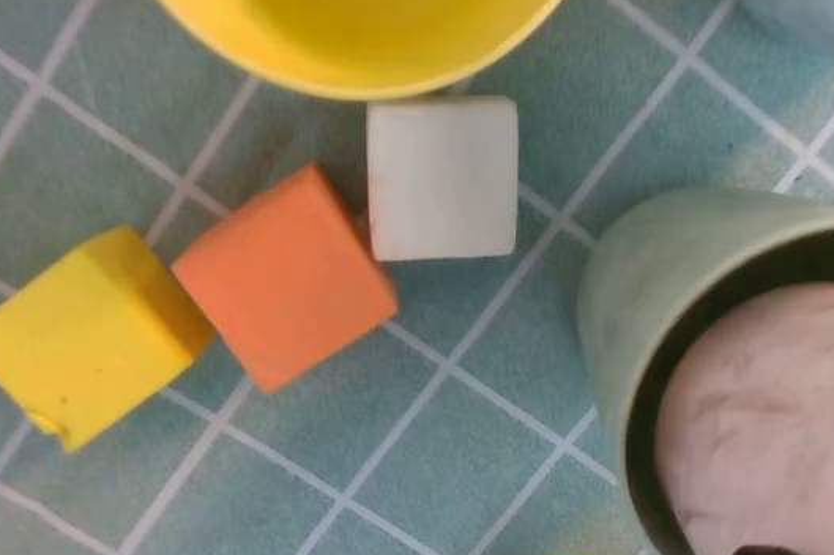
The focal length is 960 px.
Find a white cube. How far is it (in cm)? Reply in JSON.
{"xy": [442, 177], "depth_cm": 21.0}
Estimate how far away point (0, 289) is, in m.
0.24
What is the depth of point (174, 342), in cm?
21.3
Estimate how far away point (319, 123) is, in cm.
23.3
